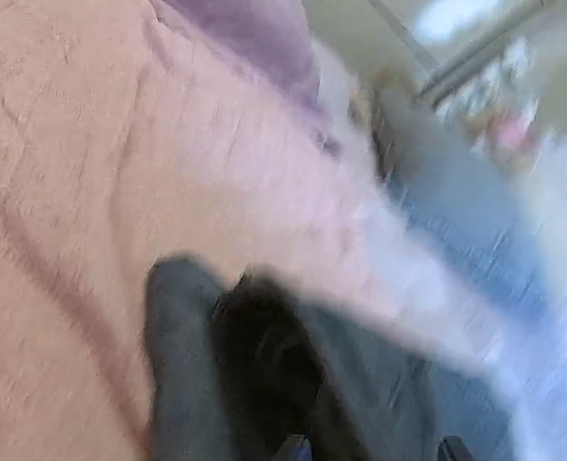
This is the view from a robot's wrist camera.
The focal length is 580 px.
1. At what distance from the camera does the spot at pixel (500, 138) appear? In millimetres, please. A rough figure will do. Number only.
2082
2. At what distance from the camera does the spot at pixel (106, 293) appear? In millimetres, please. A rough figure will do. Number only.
270
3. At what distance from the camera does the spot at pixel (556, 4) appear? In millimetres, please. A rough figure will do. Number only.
2376
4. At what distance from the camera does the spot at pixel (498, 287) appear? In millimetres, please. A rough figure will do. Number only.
993
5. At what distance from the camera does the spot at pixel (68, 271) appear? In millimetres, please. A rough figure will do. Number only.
259
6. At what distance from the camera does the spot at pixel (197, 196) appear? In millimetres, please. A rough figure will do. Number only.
459
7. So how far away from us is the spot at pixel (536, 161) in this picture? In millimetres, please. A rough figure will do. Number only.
1954
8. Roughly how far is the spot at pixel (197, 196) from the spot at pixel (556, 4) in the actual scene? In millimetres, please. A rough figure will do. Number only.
2552
